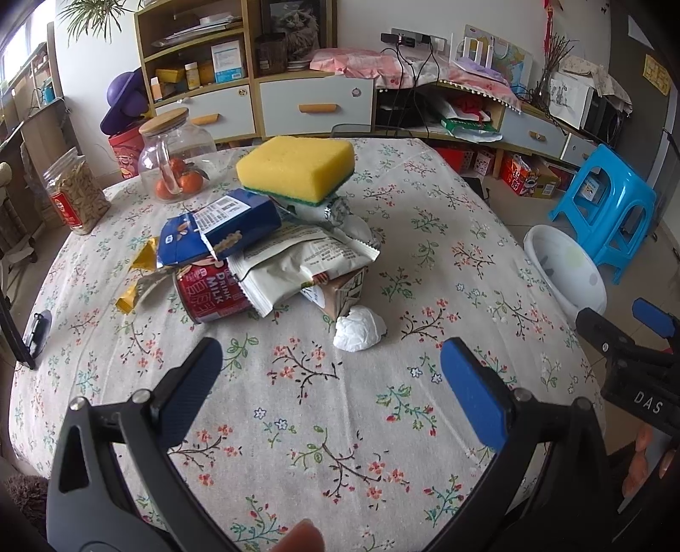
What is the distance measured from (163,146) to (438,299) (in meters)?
0.368

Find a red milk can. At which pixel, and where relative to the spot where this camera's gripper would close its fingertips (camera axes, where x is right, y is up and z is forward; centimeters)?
(208, 292), offset (-9.5, 1.5, 5.8)

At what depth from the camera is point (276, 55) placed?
2.158 ft

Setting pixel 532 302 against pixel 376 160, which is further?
pixel 376 160

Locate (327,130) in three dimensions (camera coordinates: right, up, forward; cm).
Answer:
(-1.1, 45.9, 79.6)

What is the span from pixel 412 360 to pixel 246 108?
856mm

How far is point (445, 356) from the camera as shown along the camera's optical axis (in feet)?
0.338

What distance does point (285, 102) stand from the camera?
70.6 centimetres

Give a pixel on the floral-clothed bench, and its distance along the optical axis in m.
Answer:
(340, 425), 0.162 m

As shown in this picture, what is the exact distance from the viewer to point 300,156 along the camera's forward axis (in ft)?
0.604

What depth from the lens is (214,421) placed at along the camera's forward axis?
0.522ft

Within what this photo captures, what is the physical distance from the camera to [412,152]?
0.434 m

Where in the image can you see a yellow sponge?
(298,169)

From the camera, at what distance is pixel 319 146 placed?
19.0cm

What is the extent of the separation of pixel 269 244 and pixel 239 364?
9.9 cm

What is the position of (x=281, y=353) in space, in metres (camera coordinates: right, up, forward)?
(-0.039, -0.069, 0.201)

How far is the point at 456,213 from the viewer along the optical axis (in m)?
0.319

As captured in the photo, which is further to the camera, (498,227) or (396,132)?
(396,132)

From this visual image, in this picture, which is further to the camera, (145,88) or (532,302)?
(145,88)

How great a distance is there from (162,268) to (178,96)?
2.606ft

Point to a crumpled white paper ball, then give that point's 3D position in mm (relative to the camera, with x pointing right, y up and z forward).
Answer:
(357, 329), at (21, -47, 194)
